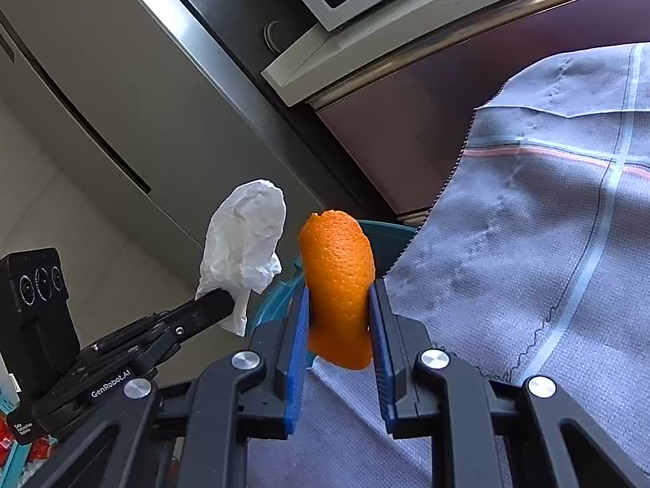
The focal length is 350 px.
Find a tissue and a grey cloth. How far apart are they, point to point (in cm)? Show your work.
Tissue: pixel (245, 227), depth ≈ 19.3 cm
Grey cloth: pixel (608, 241), depth ≈ 14.5 cm
Difference across the image ≈ 19.3 cm
Depth difference = 19.3 - 14.5 = 4.8 cm
Straight-line distance = √(difference across the image² + depth difference²) = √(19.3² + 4.8²) = 19.9 cm
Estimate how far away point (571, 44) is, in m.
0.377
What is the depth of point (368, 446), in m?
0.155
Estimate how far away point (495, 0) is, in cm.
38.0
